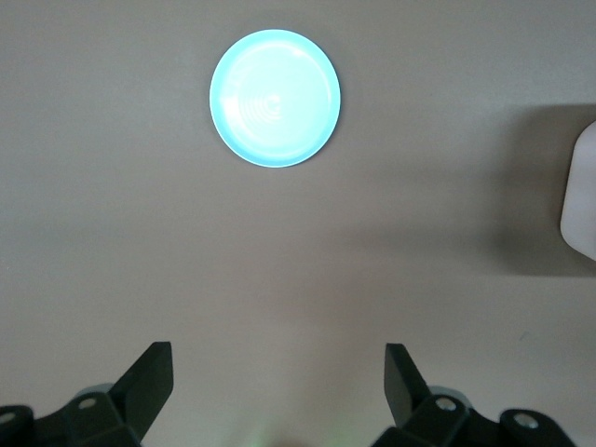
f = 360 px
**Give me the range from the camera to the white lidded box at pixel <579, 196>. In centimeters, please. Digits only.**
48.8

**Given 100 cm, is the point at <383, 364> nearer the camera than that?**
yes

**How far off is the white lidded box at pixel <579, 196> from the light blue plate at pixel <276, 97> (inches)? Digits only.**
17.4

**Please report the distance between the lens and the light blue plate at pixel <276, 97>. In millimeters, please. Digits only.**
520

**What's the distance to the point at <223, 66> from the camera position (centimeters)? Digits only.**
50.7

